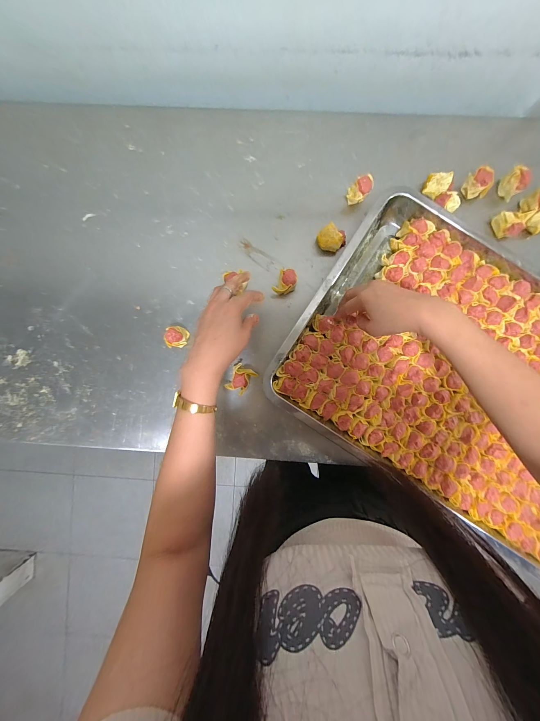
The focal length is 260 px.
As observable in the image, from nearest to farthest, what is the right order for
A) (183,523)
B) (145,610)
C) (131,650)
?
(131,650), (145,610), (183,523)

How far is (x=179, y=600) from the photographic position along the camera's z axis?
223 mm

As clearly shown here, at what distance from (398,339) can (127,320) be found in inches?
17.98

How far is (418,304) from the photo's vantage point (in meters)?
0.301

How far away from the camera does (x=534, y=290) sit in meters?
0.412

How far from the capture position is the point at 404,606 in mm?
162

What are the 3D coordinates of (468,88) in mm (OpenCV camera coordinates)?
(333, -455, 438)

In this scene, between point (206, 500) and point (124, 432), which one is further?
point (124, 432)

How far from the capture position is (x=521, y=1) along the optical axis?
33.9cm

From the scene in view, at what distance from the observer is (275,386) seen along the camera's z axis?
16.70 inches

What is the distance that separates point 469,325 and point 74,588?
220.7cm

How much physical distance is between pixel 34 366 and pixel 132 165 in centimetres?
39.2

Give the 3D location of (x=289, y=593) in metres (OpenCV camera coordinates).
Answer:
(0.013, 0.155, 0.175)

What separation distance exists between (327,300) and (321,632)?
39.0 cm

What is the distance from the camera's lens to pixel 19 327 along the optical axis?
1.491 ft

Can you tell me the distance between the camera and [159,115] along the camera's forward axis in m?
0.454

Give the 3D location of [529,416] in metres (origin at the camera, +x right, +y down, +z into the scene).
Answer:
(0.246, 0.053, 0.248)

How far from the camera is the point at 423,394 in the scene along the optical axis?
1.385 feet

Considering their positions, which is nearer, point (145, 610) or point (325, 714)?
point (325, 714)

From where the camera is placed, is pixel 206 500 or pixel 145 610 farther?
pixel 206 500

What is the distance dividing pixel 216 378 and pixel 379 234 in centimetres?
36.9

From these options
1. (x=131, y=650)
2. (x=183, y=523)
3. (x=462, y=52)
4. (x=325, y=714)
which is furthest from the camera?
(x=462, y=52)

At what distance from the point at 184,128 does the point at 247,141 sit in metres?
0.112
